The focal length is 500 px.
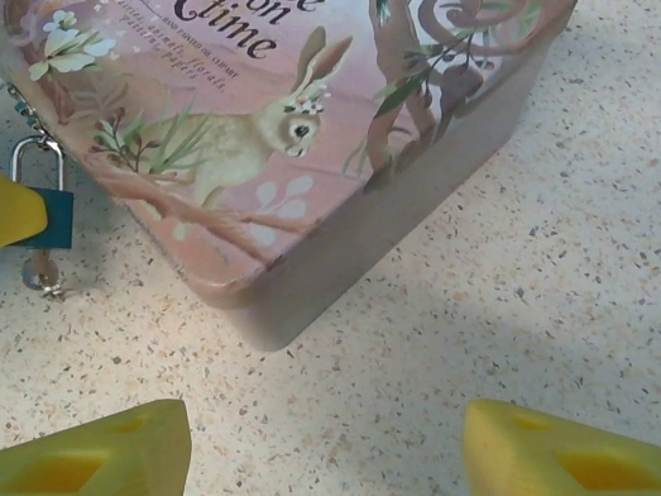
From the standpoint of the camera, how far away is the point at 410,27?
0.18m

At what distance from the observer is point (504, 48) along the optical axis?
0.562ft

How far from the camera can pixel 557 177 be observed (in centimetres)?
24.3

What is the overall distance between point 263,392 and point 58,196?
118 mm

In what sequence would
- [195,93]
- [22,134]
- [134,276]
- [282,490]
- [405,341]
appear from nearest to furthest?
1. [195,93]
2. [282,490]
3. [405,341]
4. [134,276]
5. [22,134]

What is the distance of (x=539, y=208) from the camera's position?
237mm

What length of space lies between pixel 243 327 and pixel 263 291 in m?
0.03

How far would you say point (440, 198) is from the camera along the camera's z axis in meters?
0.23

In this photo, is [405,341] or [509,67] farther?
[405,341]

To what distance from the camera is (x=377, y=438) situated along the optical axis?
199 millimetres

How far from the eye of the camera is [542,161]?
248 millimetres

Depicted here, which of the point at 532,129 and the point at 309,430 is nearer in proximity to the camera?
the point at 309,430

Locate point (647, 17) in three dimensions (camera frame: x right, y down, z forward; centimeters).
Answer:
(18.2, -13.2, 28.4)

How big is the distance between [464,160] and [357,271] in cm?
6.7

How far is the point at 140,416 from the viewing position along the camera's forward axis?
3.27 inches

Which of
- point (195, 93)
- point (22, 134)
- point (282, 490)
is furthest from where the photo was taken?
point (22, 134)

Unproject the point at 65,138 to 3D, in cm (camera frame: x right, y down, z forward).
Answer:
(-9.1, -3.7, 16.5)

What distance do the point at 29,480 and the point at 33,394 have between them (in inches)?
6.85

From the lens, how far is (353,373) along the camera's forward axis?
0.21 m

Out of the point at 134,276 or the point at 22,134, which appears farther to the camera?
the point at 22,134

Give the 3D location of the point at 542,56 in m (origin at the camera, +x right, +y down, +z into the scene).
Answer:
(0.080, -0.072, 0.186)

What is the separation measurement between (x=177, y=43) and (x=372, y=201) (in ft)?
0.31

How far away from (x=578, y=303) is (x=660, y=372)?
4.0cm
